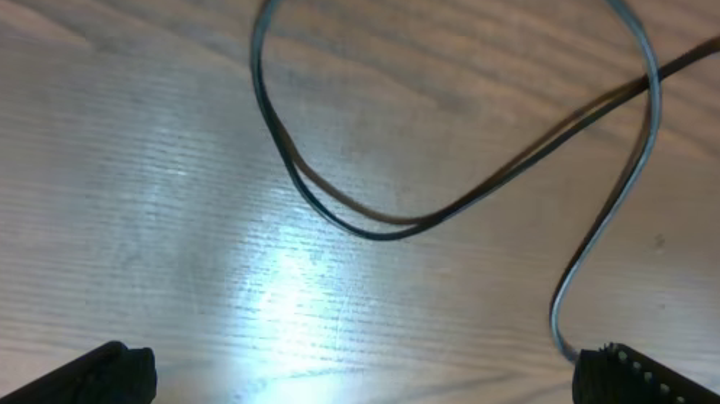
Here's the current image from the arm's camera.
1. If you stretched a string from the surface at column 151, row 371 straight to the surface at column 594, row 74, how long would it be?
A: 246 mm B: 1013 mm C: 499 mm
A
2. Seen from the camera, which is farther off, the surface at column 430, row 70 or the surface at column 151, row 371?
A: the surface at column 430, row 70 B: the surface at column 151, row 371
A
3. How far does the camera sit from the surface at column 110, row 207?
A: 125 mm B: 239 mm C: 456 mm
B
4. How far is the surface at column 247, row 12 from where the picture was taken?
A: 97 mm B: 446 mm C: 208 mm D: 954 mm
C
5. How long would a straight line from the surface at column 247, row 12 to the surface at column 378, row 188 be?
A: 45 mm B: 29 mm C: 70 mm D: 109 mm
D
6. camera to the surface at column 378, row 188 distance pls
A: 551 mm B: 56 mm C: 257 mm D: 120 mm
C
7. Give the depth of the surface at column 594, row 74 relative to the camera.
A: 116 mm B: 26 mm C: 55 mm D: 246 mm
D
